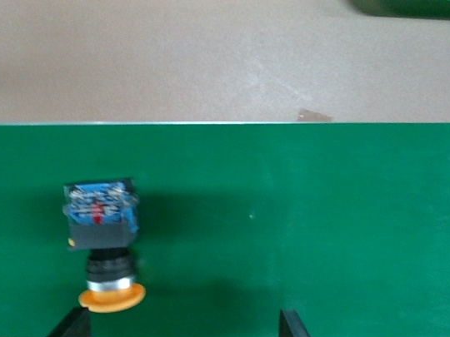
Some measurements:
Q1. How big is the gap between the gripper tips and the yellow button @ <102, 241>?
A1. ~6.6cm

